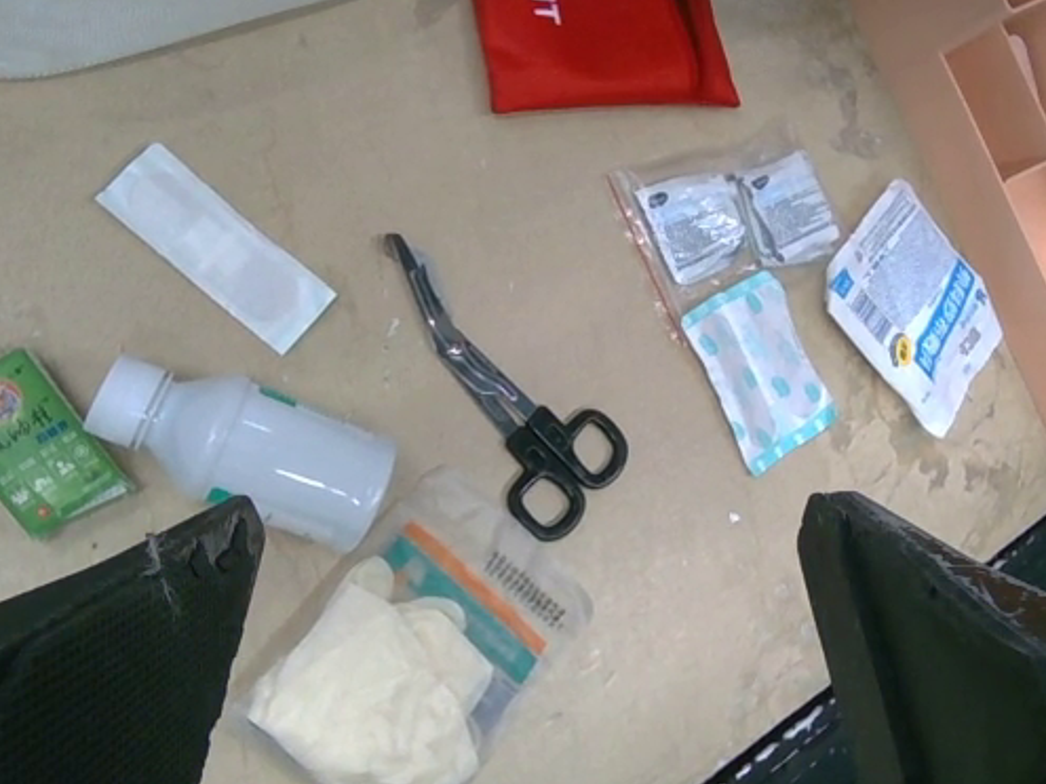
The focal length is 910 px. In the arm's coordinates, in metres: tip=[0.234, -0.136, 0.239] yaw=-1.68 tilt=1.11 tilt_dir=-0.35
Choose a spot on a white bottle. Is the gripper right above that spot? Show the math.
White bottle: pixel (237, 441)
Where the gripper would land: (335, 542)
Offset right in the picture: about -0.037 m
Offset up in the picture: about 0.032 m
Picture right, in the arm's axes = (cos(yaw), sin(yaw)) = (cos(-1.68), sin(-1.68)) = (-0.109, -0.994)
Picture up, in the arm's axes = (-sin(yaw), cos(yaw)) = (0.994, -0.109)
Move = offset right * picture right + offset up * picture up = -0.037 * (-0.109, -0.994) + 0.032 * (0.994, -0.109) = (0.036, 0.033) m
New position = tip + move = (0.234, -0.136) + (0.036, 0.033) = (0.270, -0.103) m
Length of the move = sqrt(0.036^2 + 0.033^2) = 0.049 m
Lined up (within 0.02 m)? 0.049 >= 0.02, so no
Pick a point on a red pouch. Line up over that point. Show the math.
Red pouch: pixel (597, 26)
Where the gripper would land: (335, 542)
Offset right in the picture: about 0.106 m
Offset up in the picture: about 0.238 m
Picture right, in the arm's axes = (cos(yaw), sin(yaw)) = (cos(-1.68), sin(-1.68)) = (-0.109, -0.994)
Picture up, in the arm's axes = (-sin(yaw), cos(yaw)) = (0.994, -0.109)
Move = offset right * picture right + offset up * picture up = 0.106 * (-0.109, -0.994) + 0.238 * (0.994, -0.109) = (0.225, -0.131) m
New position = tip + move = (0.234, -0.136) + (0.225, -0.131) = (0.459, -0.267) m
Length of the move = sqrt(0.225^2 + (-0.131)^2) = 0.260 m
Lined up before moving (within 0.02 m)? 0.260 >= 0.02, so no
